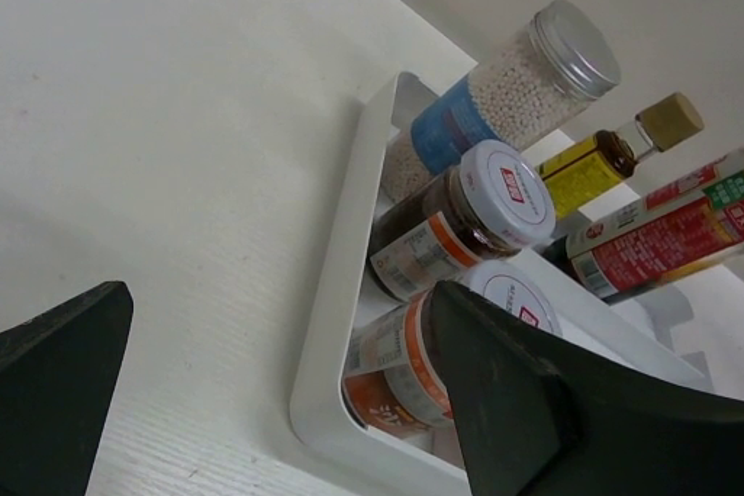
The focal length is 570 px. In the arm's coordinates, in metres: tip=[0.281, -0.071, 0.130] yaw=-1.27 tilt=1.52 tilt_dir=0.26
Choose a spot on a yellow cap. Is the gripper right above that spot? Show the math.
Yellow cap: pixel (670, 121)
Where the gripper would land: (122, 414)
Offset right in the picture ≈ 0.249 m
Offset up in the picture ≈ 0.176 m
Picture right, in the arm's axes = (cos(yaw), sin(yaw)) = (cos(-1.27), sin(-1.27)) = (0.296, -0.955)
Picture up, in the arm's axes = (-sin(yaw), cos(yaw)) = (0.955, 0.296)
Move = offset right × picture right + offset up × picture up = 0.249 × (0.296, -0.955) + 0.176 × (0.955, 0.296) = (0.242, -0.186) m
Goal = tip + move = (0.281, -0.071) + (0.242, -0.186) = (0.523, -0.257) m
Length of the move = √(0.242² + (-0.186)²) = 0.305 m
Lined up (within 0.02 m)? 0.305 ≥ 0.02, so no
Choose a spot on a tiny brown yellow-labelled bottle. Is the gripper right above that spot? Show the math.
Tiny brown yellow-labelled bottle: pixel (592, 166)
Where the gripper would land: (122, 414)
Offset right in the picture ≈ 0.246 m
Offset up in the picture ≈ 0.176 m
Picture right, in the arm's axes = (cos(yaw), sin(yaw)) = (cos(-1.27), sin(-1.27)) = (0.296, -0.955)
Picture up, in the arm's axes = (-sin(yaw), cos(yaw)) = (0.955, 0.296)
Move = offset right × picture right + offset up × picture up = 0.246 × (0.296, -0.955) + 0.176 × (0.955, 0.296) = (0.241, -0.183) m
Goal = tip + move = (0.281, -0.071) + (0.241, -0.183) = (0.522, -0.254) m
Length of the move = √(0.241² + (-0.183)²) = 0.303 m
Lined up (within 0.02 m)? 0.303 ≥ 0.02, so no
